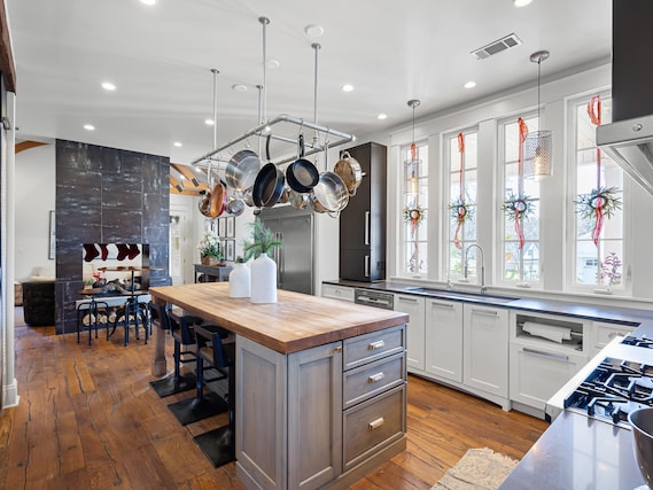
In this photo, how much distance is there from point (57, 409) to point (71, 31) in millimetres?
2940

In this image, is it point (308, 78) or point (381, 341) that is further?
point (308, 78)

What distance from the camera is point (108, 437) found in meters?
2.49

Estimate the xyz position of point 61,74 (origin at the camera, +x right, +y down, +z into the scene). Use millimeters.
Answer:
(-2423, -1561, 3234)

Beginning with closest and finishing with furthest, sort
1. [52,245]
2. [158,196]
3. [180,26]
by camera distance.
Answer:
[180,26] → [158,196] → [52,245]

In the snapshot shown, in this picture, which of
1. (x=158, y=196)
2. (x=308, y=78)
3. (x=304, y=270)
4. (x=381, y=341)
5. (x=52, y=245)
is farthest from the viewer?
(x=52, y=245)

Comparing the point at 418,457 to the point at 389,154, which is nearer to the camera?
the point at 418,457

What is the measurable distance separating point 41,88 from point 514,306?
16.0 ft

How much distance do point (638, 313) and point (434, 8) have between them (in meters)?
2.56

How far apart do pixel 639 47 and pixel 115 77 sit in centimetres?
381

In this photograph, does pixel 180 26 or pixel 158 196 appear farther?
pixel 158 196

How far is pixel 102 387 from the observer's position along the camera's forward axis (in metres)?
3.36

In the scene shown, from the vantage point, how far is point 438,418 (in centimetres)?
283

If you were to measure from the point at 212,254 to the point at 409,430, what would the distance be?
16.1 ft

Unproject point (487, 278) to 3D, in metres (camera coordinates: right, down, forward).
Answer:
(1.66, 0.35, 3.74)

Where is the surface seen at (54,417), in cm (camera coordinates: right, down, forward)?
(-213, 135, 278)

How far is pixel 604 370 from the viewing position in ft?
4.17

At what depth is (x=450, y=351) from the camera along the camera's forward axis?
333cm

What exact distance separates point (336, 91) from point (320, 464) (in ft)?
10.5

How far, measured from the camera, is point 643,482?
69cm

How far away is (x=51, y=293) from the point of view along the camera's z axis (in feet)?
19.3

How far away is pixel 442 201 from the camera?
13.6 feet

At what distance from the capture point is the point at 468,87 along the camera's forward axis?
351 centimetres
